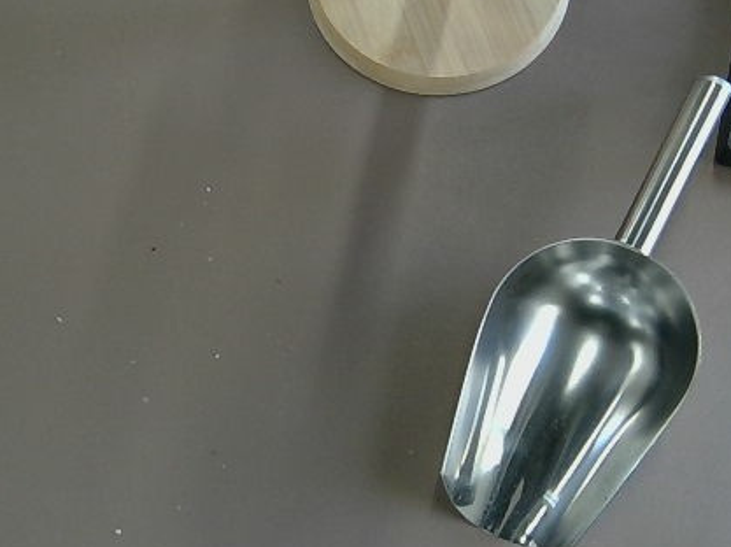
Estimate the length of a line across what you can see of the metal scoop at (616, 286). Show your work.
Actual size ≈ 23.7 cm
Edge pixels: (494, 532), (721, 79)
Size in the image = √((721 - 494)² + (532 - 79)²) = 507 px
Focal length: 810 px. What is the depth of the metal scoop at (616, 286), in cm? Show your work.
Distance from the camera = focal length · actual size / size in the image = 810 · 23.7 / 507 = 37.9 cm
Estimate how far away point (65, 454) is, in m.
0.402
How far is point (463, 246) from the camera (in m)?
0.427
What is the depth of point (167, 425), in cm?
40.5
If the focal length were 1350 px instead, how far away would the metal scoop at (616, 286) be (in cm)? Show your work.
Distance from the camera = focal length · actual size / size in the image = 1350 · 23.7 / 507 = 63.1 cm
